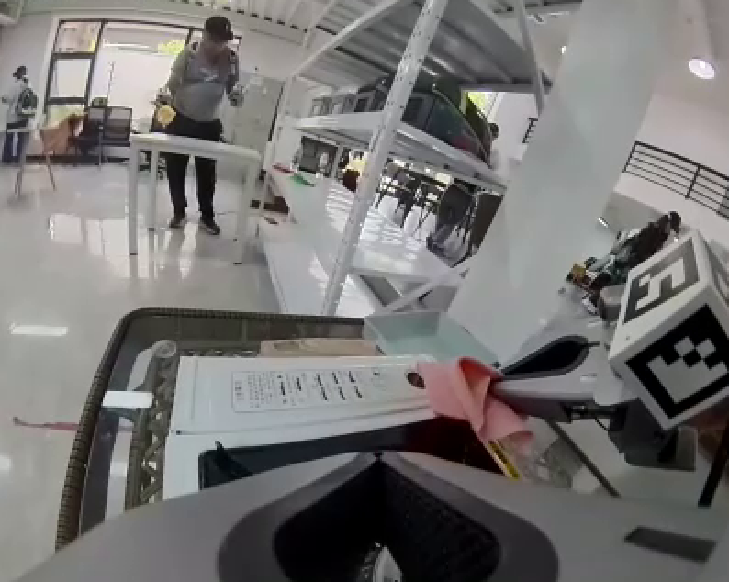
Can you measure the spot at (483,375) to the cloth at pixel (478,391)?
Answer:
about 0.016 meters
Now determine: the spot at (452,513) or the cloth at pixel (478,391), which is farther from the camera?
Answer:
the cloth at pixel (478,391)
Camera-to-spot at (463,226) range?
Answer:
about 4.287 meters
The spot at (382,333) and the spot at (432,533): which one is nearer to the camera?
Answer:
the spot at (432,533)
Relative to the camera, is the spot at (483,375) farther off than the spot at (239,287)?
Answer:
no
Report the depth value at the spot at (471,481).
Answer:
about 0.071 meters
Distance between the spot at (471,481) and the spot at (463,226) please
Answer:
about 4.631 meters
